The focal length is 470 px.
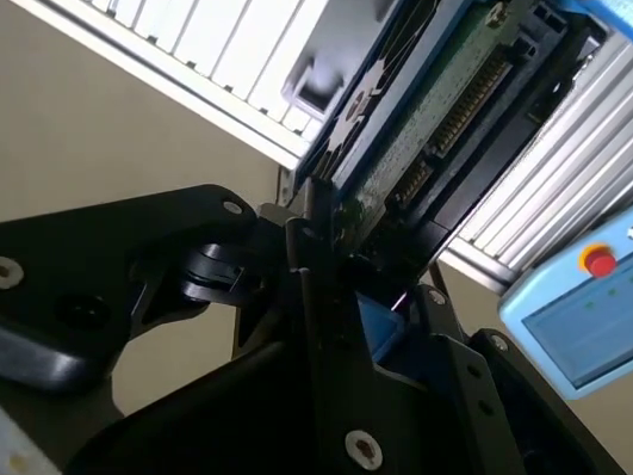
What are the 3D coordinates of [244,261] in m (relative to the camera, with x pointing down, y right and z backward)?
(0.005, -0.015, -0.103)

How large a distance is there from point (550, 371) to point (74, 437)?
2.113 feet

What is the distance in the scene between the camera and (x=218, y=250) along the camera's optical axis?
0.324 ft

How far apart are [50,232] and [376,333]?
7.5 cm

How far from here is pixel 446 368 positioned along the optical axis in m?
0.09

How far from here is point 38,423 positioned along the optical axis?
0.06 m

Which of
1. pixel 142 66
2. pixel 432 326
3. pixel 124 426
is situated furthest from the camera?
pixel 142 66

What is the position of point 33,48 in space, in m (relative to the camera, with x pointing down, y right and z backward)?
(-0.483, -0.722, -1.237)

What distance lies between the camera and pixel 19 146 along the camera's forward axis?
136.2 cm

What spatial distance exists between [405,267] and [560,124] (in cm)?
44.3

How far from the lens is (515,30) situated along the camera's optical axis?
0.342 feet

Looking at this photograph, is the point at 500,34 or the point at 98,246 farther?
the point at 500,34

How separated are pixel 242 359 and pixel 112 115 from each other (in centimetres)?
139.6

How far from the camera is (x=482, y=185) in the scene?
0.371ft

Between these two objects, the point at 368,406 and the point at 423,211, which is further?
the point at 423,211

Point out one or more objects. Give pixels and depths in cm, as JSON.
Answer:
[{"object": "disk", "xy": [452, 104], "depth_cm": 11.3}]

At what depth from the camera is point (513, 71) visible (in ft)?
0.35

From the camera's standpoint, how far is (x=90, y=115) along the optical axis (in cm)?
131.6
